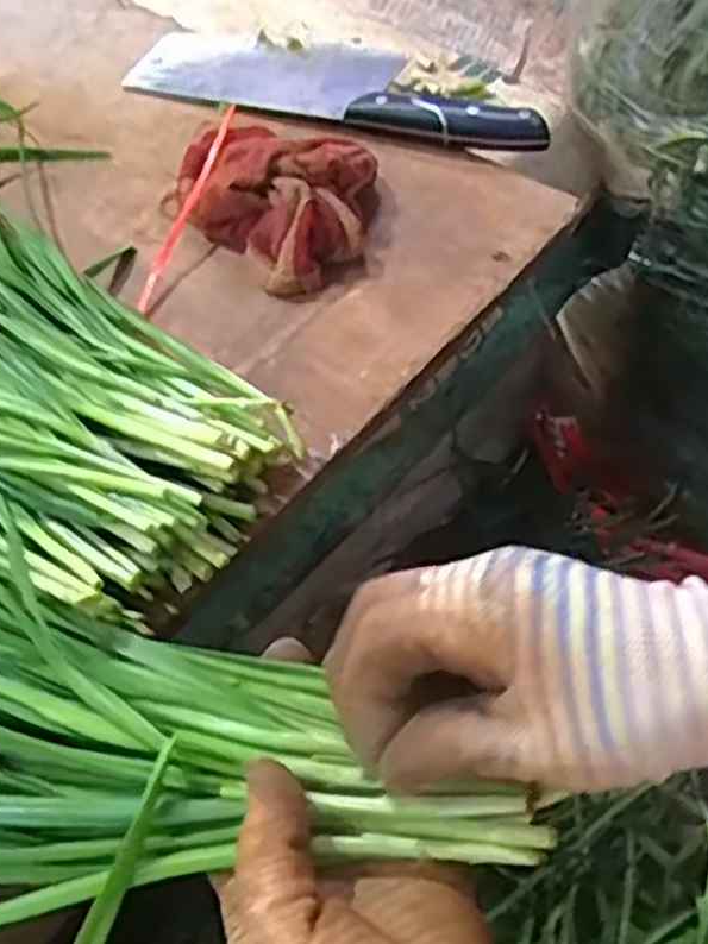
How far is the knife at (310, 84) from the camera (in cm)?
60.5
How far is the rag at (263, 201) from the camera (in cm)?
52.9
